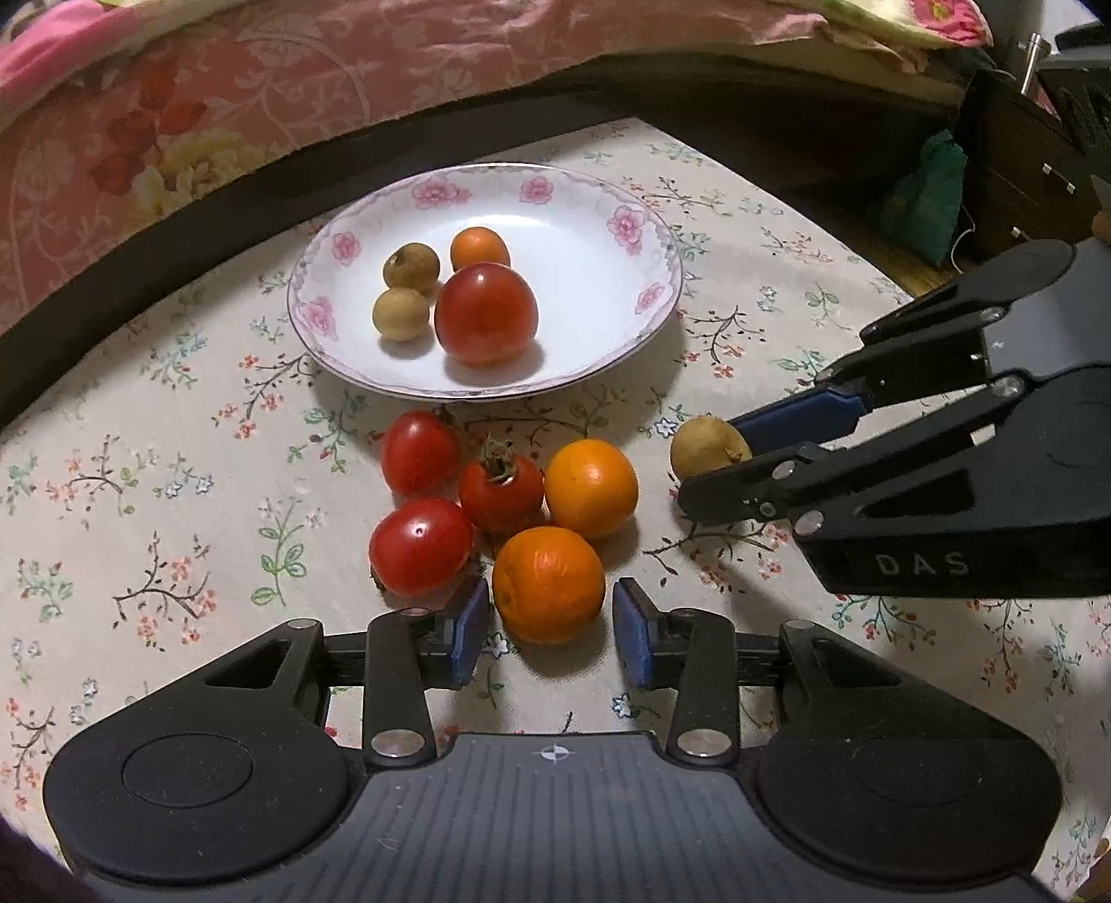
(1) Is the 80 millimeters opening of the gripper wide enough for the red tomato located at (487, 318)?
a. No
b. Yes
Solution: b
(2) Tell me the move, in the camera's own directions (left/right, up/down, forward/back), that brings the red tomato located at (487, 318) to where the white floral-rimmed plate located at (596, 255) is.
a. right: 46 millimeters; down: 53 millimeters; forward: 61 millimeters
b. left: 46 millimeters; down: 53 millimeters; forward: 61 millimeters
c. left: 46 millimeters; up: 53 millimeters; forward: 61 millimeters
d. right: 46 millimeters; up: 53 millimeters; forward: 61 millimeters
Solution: d
